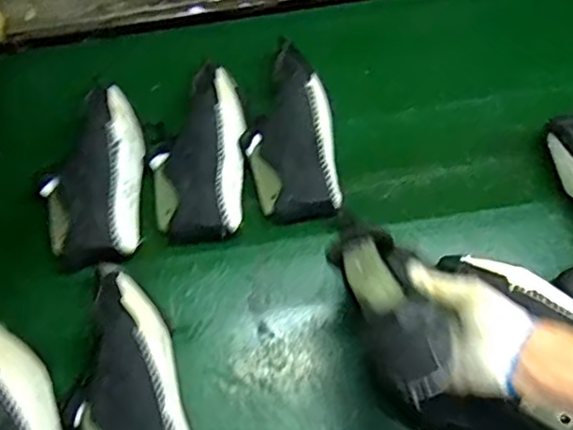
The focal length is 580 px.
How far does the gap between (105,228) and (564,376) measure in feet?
1.901

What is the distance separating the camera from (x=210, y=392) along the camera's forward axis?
2.508 feet

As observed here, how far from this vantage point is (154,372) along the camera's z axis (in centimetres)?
70.4

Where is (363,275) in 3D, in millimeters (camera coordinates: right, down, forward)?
(71, 56, 536)

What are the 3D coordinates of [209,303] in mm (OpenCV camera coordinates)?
(-109, 125, 818)

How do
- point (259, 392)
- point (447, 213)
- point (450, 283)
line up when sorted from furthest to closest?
point (447, 213), point (259, 392), point (450, 283)

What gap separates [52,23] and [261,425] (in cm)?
71.4

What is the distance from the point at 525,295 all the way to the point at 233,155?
0.438 meters

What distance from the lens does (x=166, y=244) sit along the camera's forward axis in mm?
850

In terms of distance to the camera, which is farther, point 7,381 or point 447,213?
point 447,213

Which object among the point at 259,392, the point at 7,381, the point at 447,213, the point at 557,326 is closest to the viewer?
the point at 557,326

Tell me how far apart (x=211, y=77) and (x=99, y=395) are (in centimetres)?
46.5

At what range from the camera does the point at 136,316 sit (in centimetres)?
71.8

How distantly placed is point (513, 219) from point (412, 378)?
42.3cm

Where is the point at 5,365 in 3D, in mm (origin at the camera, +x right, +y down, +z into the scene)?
(-342, 183, 698)

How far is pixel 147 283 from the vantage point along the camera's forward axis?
82.4 cm

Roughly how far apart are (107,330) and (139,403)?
99mm

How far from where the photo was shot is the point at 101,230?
79.0 cm

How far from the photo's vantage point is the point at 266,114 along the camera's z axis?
0.884m

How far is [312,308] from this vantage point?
812 mm

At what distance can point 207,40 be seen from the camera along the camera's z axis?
946 millimetres

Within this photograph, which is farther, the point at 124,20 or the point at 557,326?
the point at 124,20
